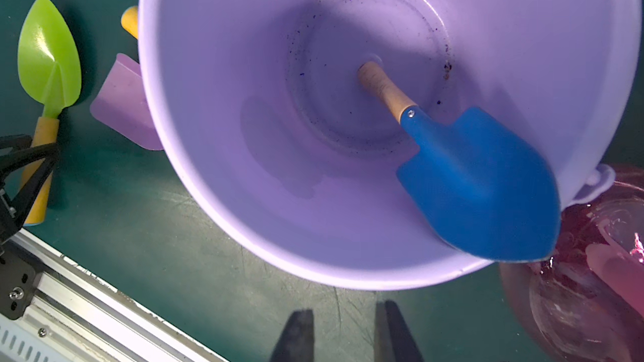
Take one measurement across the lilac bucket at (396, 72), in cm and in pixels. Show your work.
Physical size ≈ 20.6 cm
Endpoints: (142, 72), (634, 72)
Size in pixels = 634 − 142 = 492 px
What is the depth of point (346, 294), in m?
0.340
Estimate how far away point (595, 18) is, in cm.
14.5
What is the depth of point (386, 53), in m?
0.310
